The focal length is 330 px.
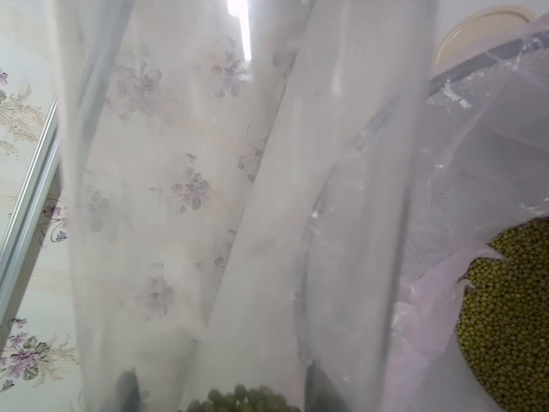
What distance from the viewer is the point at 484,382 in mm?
356

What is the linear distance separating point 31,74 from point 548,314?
0.66 m

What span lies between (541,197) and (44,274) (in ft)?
1.98

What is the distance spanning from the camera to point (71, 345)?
20.45 inches

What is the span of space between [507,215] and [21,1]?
0.62 m

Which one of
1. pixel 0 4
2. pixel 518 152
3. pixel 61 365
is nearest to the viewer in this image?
pixel 518 152

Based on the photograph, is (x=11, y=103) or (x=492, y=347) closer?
(x=492, y=347)

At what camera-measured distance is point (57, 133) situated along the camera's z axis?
0.46 meters

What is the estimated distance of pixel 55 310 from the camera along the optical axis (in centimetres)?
49.6

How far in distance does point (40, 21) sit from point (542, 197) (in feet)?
1.99

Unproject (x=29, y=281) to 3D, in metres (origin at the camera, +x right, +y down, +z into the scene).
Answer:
(-0.383, 0.112, 0.465)

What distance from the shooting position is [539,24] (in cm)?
17.0

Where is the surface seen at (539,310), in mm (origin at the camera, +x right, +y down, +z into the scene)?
(236, 89, 345)

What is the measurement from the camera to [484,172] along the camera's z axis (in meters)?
0.25

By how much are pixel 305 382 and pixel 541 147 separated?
20.6 cm

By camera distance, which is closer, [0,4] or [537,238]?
[537,238]

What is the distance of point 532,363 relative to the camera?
13.40 inches

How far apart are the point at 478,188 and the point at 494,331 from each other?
165mm

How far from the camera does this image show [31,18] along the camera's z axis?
1.387ft

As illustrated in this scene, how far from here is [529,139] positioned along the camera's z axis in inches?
8.32

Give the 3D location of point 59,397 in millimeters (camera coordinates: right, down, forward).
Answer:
(-364, 304, 515)

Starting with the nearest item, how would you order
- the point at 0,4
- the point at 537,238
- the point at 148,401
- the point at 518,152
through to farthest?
the point at 148,401 < the point at 518,152 < the point at 537,238 < the point at 0,4

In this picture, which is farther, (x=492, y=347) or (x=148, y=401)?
(x=492, y=347)
